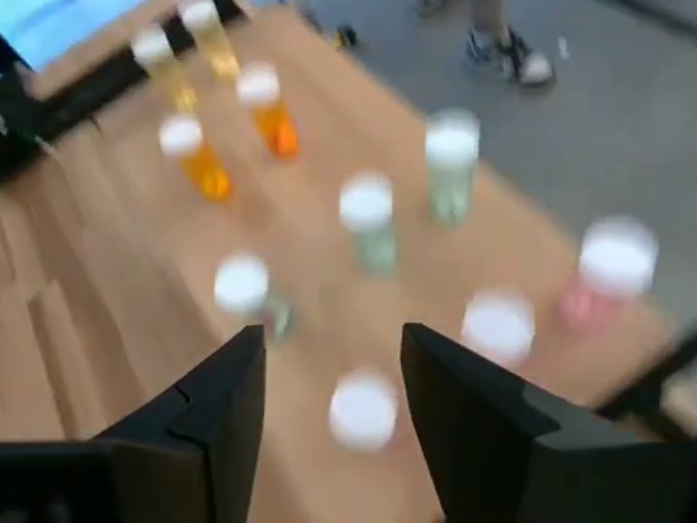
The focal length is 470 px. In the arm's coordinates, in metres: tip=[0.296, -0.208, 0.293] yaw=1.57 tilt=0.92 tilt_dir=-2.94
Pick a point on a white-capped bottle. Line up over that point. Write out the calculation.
White-capped bottle: pixel (363, 407)
Going straight down, the gripper lands at: (383, 421)
Error right in the image ≈ -0.007 m
Error up in the image ≈ 0.006 m
Image right, in the arm's axes = (cos(yaw), sin(yaw)) = (cos(1.57), sin(1.57)) = (0.001, 1.000)
Image up, in the arm's axes = (-sin(yaw), cos(yaw)) = (-1.000, 0.001)
Move = error right × image right + error up × image up = -0.007 × (0.001, 1.000) + 0.006 × (-1.000, 0.001) = (-0.006, -0.007) m
New position = tip + move = (0.296, -0.208) + (-0.006, -0.007) = (0.290, -0.215) m
Distance to move = √((-0.006)² + (-0.007)²) = 0.009 m
Lined up before moving (within 0.02 m)? 0.009 < 0.02, so yes
